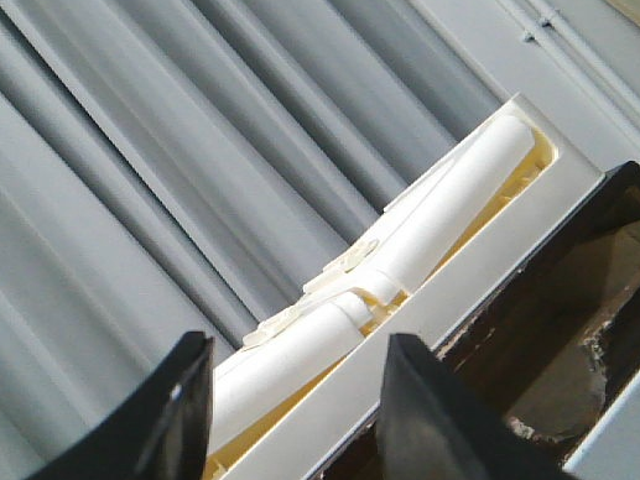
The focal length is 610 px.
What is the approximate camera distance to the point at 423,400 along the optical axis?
89 millimetres

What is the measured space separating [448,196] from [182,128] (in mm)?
624

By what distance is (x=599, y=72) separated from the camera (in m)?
1.08

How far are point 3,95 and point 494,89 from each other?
785mm

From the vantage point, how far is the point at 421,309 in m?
0.33

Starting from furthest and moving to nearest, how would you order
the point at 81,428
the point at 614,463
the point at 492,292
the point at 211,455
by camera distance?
the point at 81,428
the point at 492,292
the point at 211,455
the point at 614,463

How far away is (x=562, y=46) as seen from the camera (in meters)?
1.09

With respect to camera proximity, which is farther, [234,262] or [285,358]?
[234,262]

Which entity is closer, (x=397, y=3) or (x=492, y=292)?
(x=492, y=292)

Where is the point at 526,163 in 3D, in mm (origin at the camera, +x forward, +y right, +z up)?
(372, 124, 46)

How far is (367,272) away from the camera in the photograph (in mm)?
345

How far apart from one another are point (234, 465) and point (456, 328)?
130 mm

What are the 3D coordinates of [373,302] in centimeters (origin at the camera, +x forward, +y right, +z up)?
(33.2, 2.9, -3.3)

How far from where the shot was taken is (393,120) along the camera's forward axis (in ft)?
3.29

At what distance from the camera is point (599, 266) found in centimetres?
37.0

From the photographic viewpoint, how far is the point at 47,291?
2.628 feet

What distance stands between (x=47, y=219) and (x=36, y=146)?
10.1 centimetres

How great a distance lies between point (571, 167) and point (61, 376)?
64.1 cm

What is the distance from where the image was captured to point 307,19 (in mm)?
990

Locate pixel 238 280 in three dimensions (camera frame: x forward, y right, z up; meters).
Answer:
(0.847, -0.114, -0.056)

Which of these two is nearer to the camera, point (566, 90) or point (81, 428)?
point (81, 428)

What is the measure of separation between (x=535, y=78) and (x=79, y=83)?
0.76m

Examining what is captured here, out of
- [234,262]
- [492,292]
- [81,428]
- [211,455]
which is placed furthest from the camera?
[234,262]
